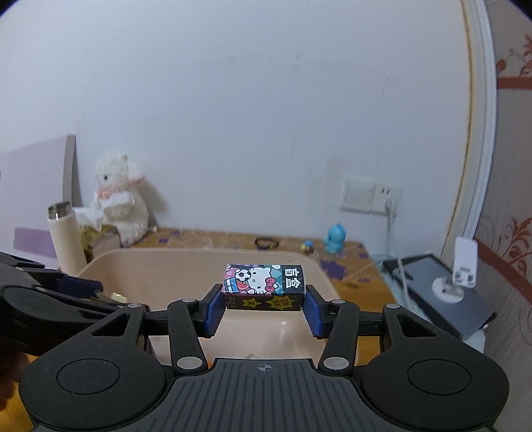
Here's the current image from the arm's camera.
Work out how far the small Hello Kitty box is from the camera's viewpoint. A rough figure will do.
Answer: 13 centimeters
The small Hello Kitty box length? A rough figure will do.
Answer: 4 centimeters
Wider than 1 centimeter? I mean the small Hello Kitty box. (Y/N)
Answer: Y
